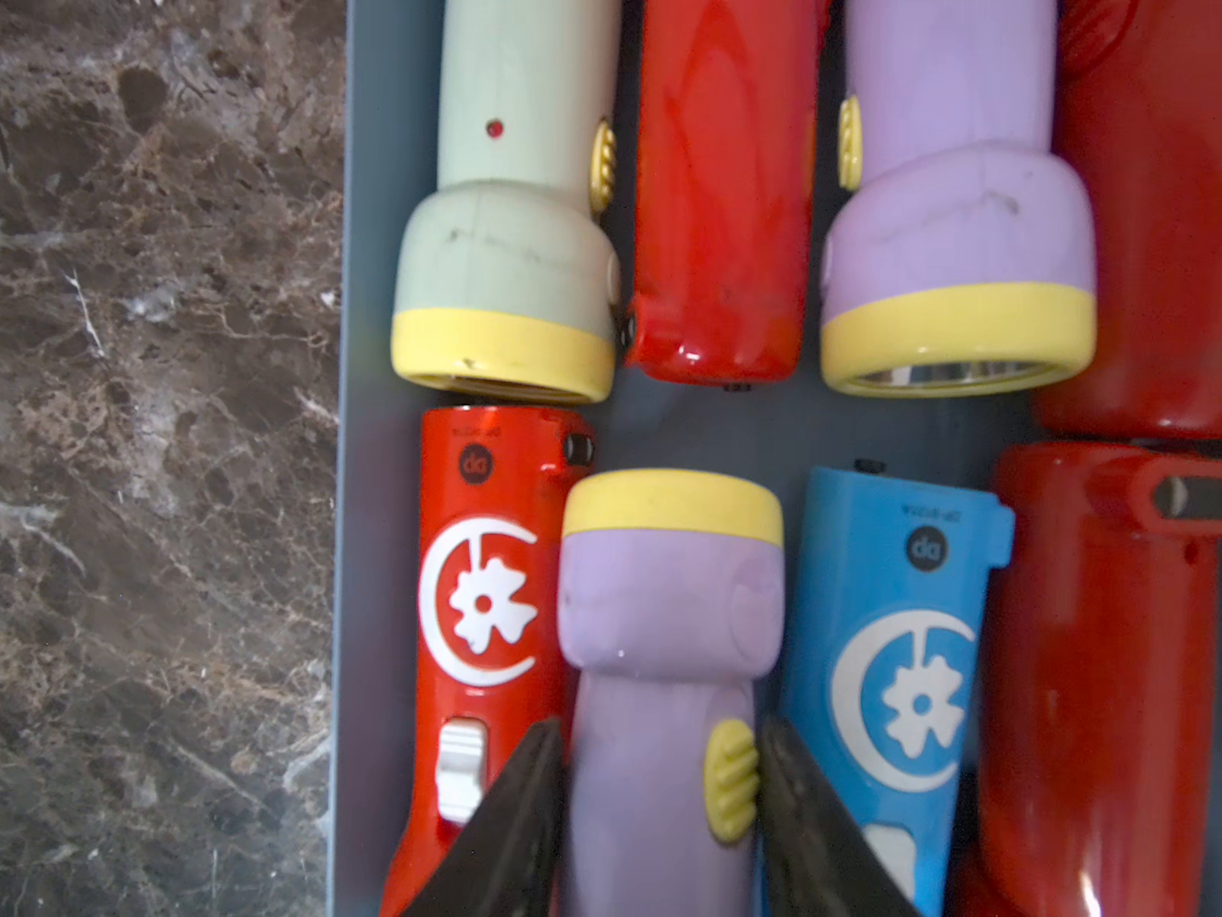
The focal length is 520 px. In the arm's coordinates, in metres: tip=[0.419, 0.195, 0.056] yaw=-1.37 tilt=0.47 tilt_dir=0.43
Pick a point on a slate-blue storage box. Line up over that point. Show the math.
Slate-blue storage box: pixel (360, 556)
Spot straight below the gripper: (660, 749)
Error right in the image ≈ -0.062 m
Error up in the image ≈ 0.031 m
Image right, in the arm's axes = (cos(yaw), sin(yaw)) = (cos(-1.37), sin(-1.37)) = (0.199, -0.980)
Image up, in the arm's axes = (-sin(yaw), cos(yaw)) = (0.980, 0.199)
Move = error right · image right + error up · image up = -0.062 · (0.199, -0.980) + 0.031 · (0.980, 0.199) = (0.018, 0.067) m
New position = tip + move = (0.419, 0.195) + (0.018, 0.067) = (0.437, 0.262) m
Length of the move = √(0.018² + 0.067²) = 0.069 m
Lined up before moving (within 0.02 m)? 0.069 ≥ 0.02, so no
